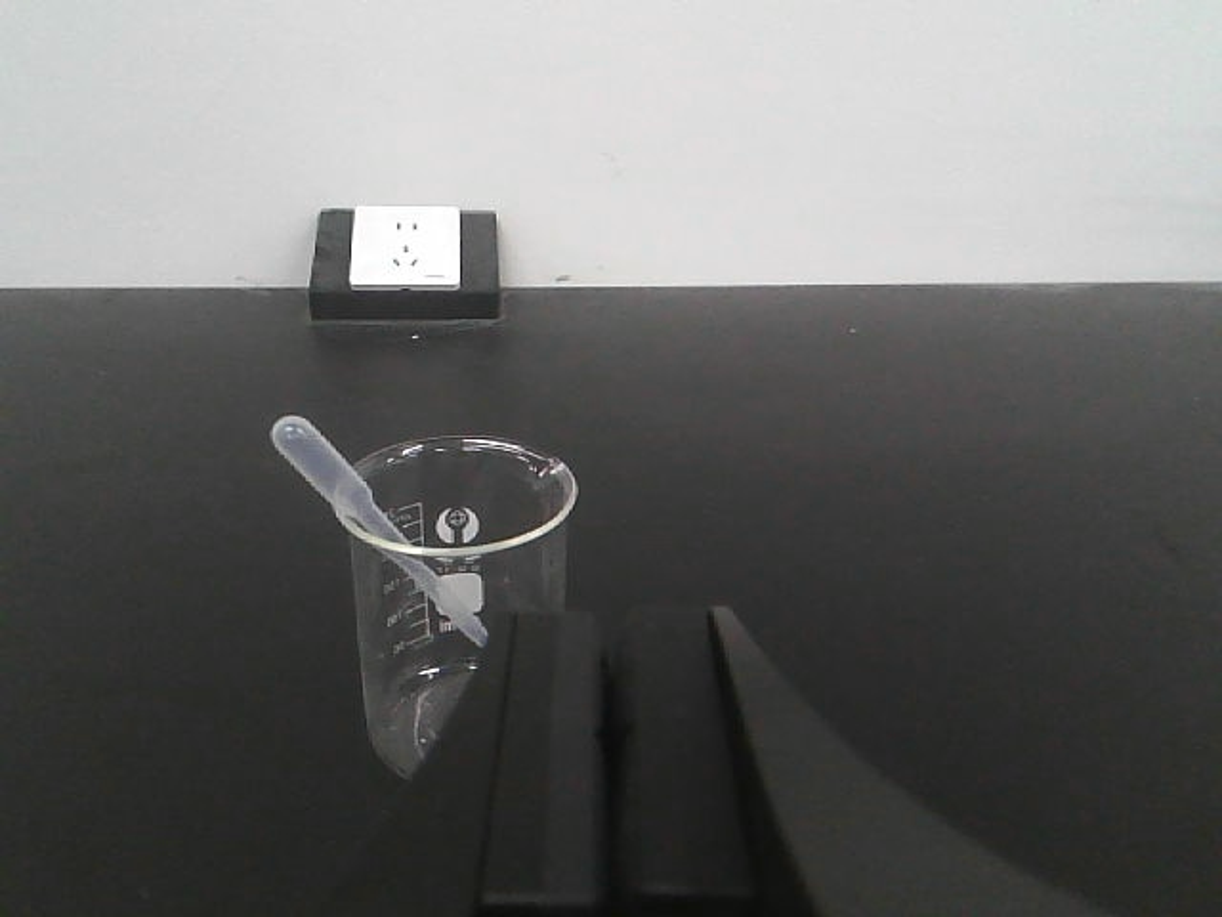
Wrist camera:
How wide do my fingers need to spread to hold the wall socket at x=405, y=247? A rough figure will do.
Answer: 8 cm
